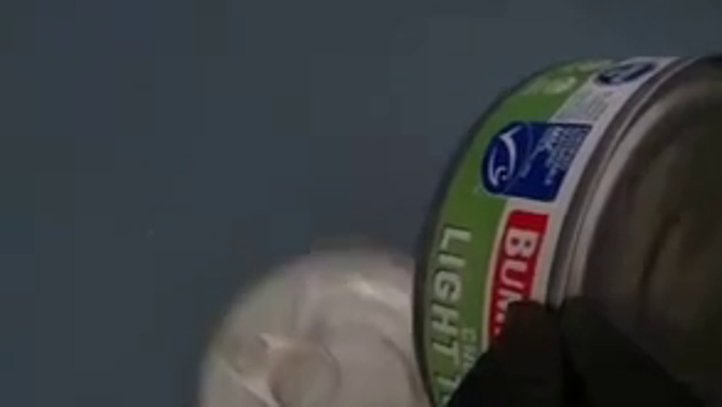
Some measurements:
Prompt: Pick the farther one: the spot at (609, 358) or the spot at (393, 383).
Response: The spot at (393, 383) is the more distant one.

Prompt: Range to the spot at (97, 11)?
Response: It's 12.2 inches away.

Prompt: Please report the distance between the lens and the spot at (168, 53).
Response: Estimated at 11.8 inches.

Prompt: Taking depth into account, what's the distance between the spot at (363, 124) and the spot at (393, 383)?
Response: That's roughly 3.7 inches.

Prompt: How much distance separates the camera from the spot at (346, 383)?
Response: 9.0 inches, roughly.

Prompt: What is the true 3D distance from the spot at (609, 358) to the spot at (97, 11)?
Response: I'd say 10.8 inches.

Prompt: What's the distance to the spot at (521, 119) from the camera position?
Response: 4.7 inches.

